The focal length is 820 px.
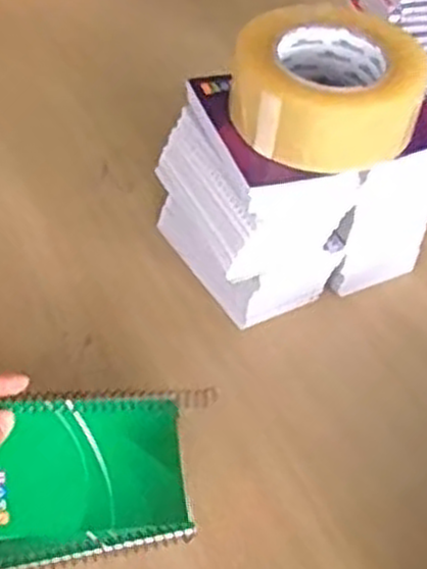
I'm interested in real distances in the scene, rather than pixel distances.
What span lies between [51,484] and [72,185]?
33.0 cm

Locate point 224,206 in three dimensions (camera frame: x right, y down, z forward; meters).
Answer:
(0.007, -0.056, 0.593)

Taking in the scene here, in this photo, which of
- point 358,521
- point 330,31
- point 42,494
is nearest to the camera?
point 42,494

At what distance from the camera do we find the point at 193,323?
0.650 metres

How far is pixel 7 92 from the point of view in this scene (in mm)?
834

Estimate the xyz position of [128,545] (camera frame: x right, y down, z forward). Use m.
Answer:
(-0.052, 0.159, 0.497)

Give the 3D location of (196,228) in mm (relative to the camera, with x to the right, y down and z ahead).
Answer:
(-14, -44, 650)

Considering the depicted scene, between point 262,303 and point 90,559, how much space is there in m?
0.251

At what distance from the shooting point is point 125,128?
2.636 feet

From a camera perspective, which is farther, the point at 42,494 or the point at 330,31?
the point at 330,31

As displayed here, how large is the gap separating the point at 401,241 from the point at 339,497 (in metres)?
0.235

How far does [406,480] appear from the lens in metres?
0.577

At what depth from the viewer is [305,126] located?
1.842 ft

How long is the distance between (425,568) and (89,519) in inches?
8.50

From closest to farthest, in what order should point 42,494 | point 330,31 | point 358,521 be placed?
point 42,494
point 358,521
point 330,31

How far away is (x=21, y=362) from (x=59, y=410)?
0.096 meters

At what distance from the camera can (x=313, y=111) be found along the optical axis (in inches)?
21.90

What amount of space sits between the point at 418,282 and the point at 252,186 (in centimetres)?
23.2

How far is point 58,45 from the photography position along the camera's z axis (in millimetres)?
908

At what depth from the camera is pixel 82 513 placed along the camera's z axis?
0.488 meters

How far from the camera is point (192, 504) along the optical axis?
52.9cm

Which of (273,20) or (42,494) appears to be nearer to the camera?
(42,494)
